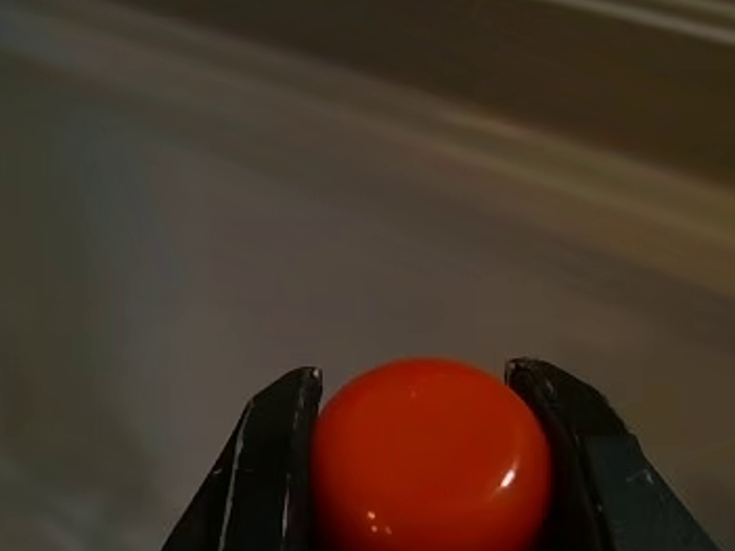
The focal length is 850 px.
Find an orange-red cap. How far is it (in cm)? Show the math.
Position in the image: (432, 459)
Opposite edges: (315, 516), (543, 516)
Size in pixels = 543 - 315 = 228 px
Actual size ≈ 2.2 cm
Distance from the camera = focal length * actual size / size in pixels = 850 * 2.2 / 228 = 8.2 cm
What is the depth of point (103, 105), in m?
0.229
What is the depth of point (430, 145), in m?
0.180
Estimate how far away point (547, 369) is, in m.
0.094
